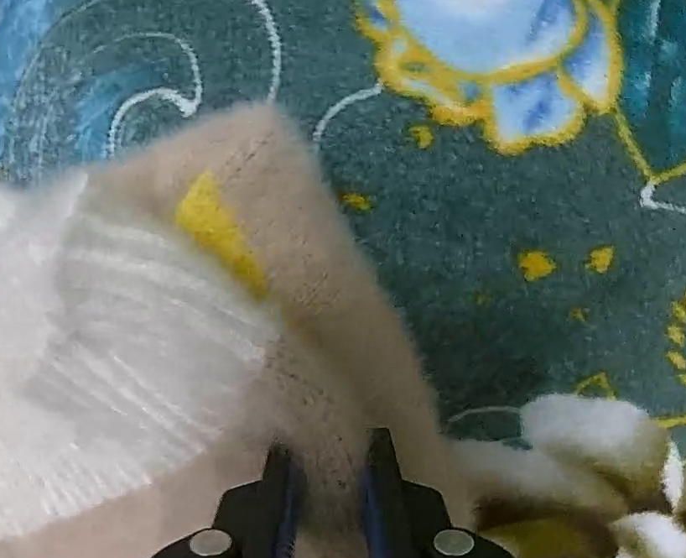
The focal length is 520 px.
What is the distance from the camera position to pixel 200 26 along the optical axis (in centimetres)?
15.8

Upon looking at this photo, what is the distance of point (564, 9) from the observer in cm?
13.1

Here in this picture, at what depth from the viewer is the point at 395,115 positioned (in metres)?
0.148

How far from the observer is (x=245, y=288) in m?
0.144

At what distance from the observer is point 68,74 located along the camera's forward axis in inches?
6.79

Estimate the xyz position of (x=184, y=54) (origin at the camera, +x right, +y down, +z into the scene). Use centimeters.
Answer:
(-5.4, -7.8, 16.1)

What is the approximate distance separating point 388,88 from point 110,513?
0.162 meters

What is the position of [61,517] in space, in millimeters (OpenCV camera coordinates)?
(-100, 84, 151)

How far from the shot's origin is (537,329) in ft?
0.485

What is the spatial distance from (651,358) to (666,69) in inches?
3.54

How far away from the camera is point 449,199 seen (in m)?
0.148

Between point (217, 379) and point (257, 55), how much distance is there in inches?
4.00

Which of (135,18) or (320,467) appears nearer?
(320,467)

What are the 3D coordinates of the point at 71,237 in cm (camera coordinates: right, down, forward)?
(-8.4, -1.4, 14.6)

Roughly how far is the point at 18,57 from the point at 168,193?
0.382 feet

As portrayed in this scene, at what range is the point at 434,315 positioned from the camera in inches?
6.05

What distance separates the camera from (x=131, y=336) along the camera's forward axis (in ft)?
0.464

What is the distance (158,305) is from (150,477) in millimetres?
53
